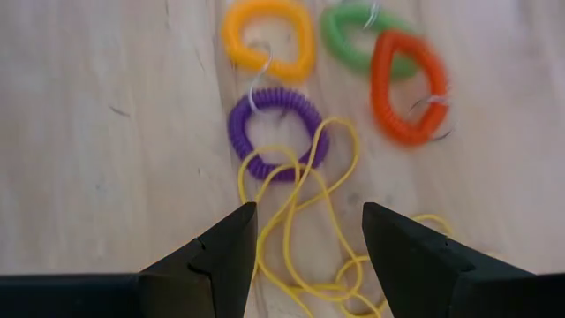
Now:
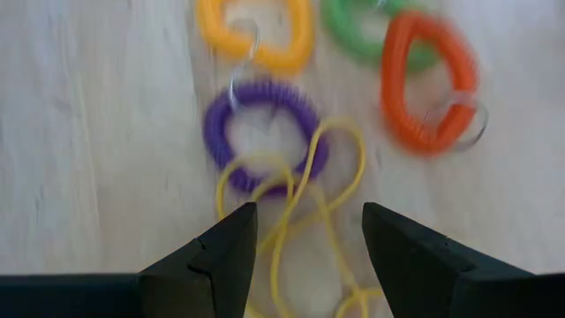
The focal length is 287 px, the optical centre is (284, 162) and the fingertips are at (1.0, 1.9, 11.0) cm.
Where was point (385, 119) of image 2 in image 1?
[374, 117]
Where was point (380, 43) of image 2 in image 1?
[369, 57]
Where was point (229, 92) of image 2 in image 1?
[248, 97]
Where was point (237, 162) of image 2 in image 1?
[255, 152]
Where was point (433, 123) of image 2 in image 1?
[414, 120]
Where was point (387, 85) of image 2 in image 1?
[376, 89]
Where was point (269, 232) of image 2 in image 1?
[281, 209]
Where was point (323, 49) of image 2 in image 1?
[324, 62]
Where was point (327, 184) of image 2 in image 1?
[328, 169]
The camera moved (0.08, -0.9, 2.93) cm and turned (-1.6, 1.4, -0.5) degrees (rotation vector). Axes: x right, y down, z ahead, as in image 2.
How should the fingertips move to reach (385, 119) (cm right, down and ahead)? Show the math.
Same point in image 1: (374, 117)
Lens distortion: small
Without the rotation = (374, 117) rotated by (1.6, -1.4, 0.5) degrees = (367, 110)
Shift in x = 367 - 385 = -18 px
Pixels from centre = 367 - 284 = 83 px
Depth = (focal length × move right - pixels from centre × move ahead) / shift = (287 × 0.08 - 83 × 2.93) / (-18) = (22.96 - 243.19) / (-18) = -220.23 / (-18) = 12.2 cm
Right of the camera = (x - centre x) × depth / focal length = (385 - 284) × 12.2 / 287 = 4.3 cm
Down from the camera = (y - centre y) × depth / focal length = (119 - 162) × 12.2 / 287 = -1.8 cm
Offset = (right, down, depth) - fingertips = (4.3, -1.8, 12.2) - (1.0, 1.9, 11.0) = (3.3, -3.7, 1.2) cm
Between the fingers? no
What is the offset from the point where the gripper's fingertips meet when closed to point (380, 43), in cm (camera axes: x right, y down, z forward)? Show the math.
Same point in image 1: (369, 57)
Lens distortion: small
Without the rotation = (369, 57) rotated by (1.6, -1.4, 0.5) degrees = (363, 49)
Shift in x = 363 - 380 = -17 px
Pixels from centre = 363 - 284 = 79 px
Depth = (focal length × move right - pixels from centre × move ahead) / shift = (287 × 0.08 - 79 × 2.93) / (-17) = (22.96 - 231.47) / (-17) = -208.51 / (-17) = 12.3 cm
Right of the camera = (x - centre x) × depth / focal length = (380 - 284) × 12.3 / 287 = 4.1 cm
Down from the camera = (y - centre y) × depth / focal length = (43 - 162) × 12.3 / 287 = -5.1 cm
Offset = (right, down, depth) - fingertips = (4.1, -5.1, 12.3) - (1.0, 1.9, 11.0) = (3.1, -7.0, 1.3) cm
Between the fingers? no
